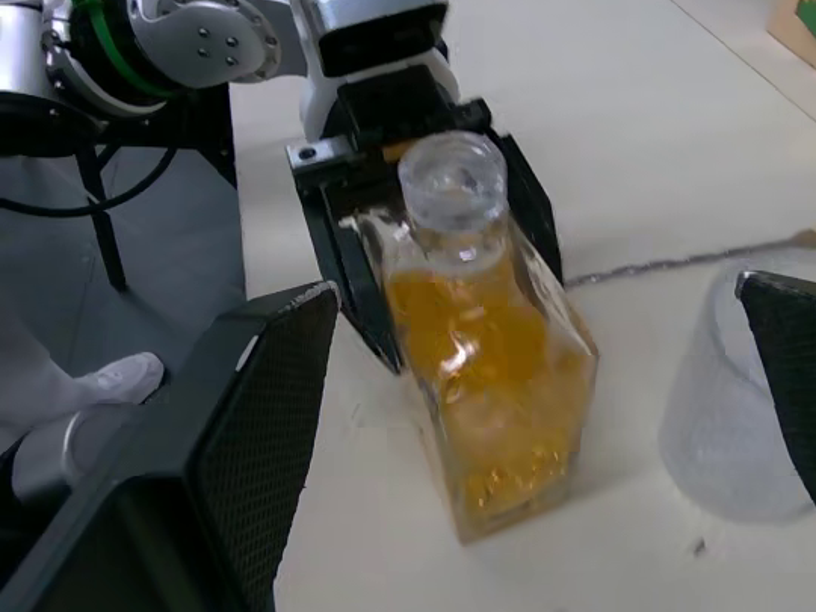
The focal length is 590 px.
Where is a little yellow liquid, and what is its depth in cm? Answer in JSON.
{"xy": [508, 378], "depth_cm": 17.4}
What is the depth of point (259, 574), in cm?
6.9
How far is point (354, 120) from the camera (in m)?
0.209
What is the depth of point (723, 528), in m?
0.240
